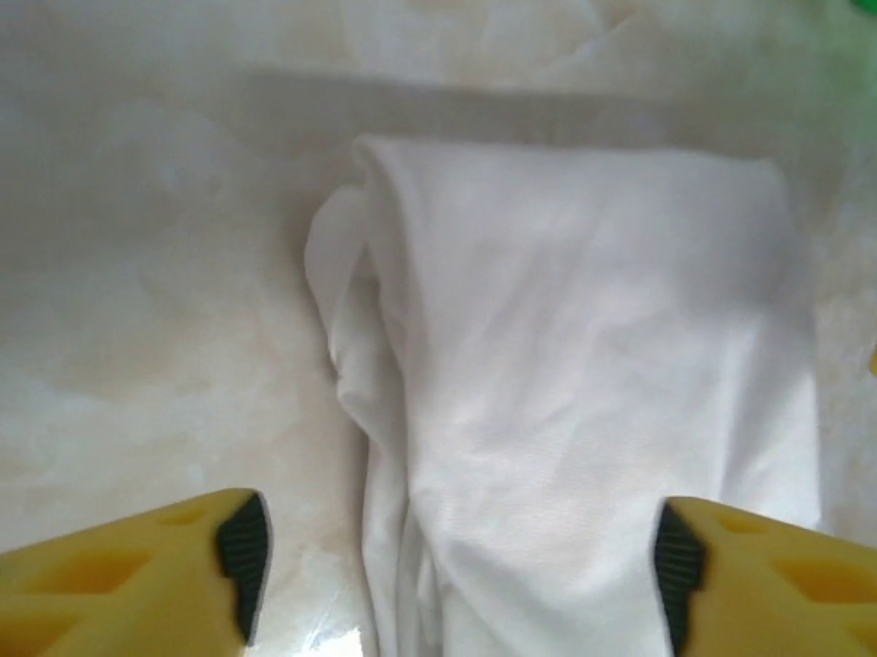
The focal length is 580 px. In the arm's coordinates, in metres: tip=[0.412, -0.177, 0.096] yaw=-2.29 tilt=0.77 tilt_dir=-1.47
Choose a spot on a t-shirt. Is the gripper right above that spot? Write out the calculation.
T-shirt: at (583, 382)
Where the gripper would land: (304, 452)
Offset right in the picture ~ 0.059 m
Offset up in the picture ~ 0.020 m
Picture right, in the arm's axes = (cos(yaw), sin(yaw)) = (cos(-2.29), sin(-2.29)) = (-0.659, -0.752)
Picture up, in the arm's axes = (-sin(yaw), cos(yaw)) = (0.752, -0.659)
Move = offset right * picture right + offset up * picture up = 0.059 * (-0.659, -0.752) + 0.020 * (0.752, -0.659) = (-0.024, -0.058) m
Goal = tip + move = (0.412, -0.177) + (-0.024, -0.058) = (0.388, -0.235) m
Length of the move = sqrt((-0.024)**2 + (-0.058)**2) = 0.063 m
Lined up (within 0.02 m)? 0.063 >= 0.02, so no
